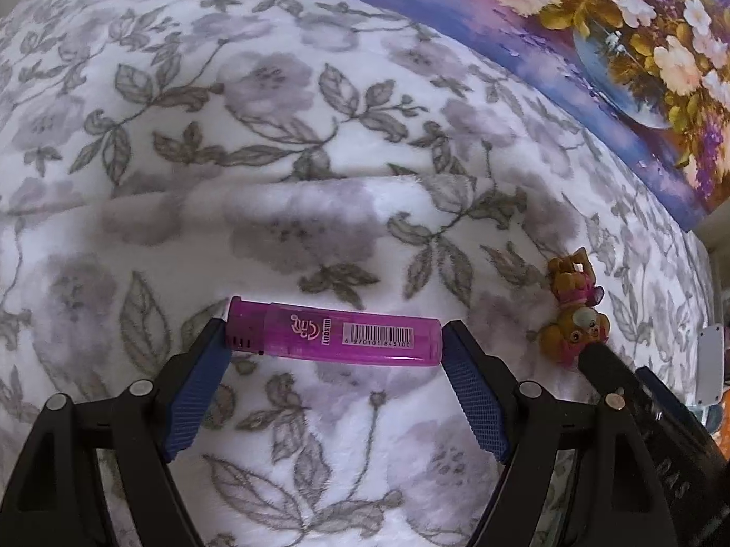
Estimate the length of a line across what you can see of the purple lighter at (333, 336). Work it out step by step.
Actual span ≈ 1.8 cm
Endpoints: (331, 362), (337, 310)
Span in pixels = √((337 − 331)² + (362 − 310)²) = 52 px
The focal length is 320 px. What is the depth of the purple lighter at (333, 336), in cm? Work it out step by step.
Depth = focal length × actual span ÷ span in pixels = 320 × 1.8 ÷ 52 = 11.1 cm
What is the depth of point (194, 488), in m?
0.10
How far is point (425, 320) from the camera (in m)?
0.11
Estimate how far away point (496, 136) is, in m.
0.21
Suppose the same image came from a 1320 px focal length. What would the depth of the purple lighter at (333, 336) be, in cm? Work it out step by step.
Depth = focal length × actual span ÷ span in pixels = 1320 × 1.8 ÷ 52 = 45.7 cm
